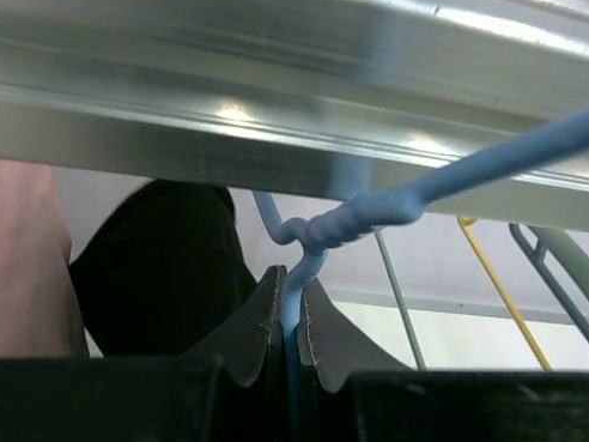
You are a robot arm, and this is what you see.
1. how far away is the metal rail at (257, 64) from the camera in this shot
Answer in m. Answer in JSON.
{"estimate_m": 0.075}
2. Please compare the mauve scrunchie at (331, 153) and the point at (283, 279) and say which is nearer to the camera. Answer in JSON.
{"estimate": null}
